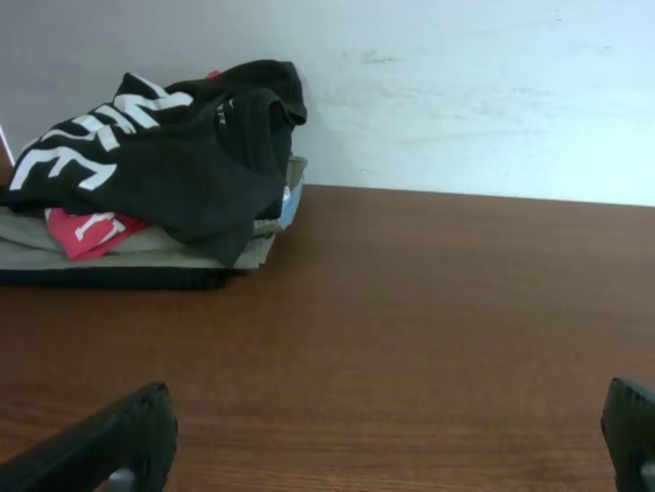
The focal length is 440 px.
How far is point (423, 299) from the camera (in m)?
0.41
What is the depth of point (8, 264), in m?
0.38
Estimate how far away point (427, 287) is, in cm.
42.8
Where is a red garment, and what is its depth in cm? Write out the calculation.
Position in the image: (89, 234)
Edge pixels: (94, 258), (98, 214)
Size in the image = √((98 - 94)² + (258 - 214)²) = 44 px
Actual size ≈ 3.9 cm
Depth = focal length · actual size / size in the image = 440 · 3.9 / 44 = 39.0 cm
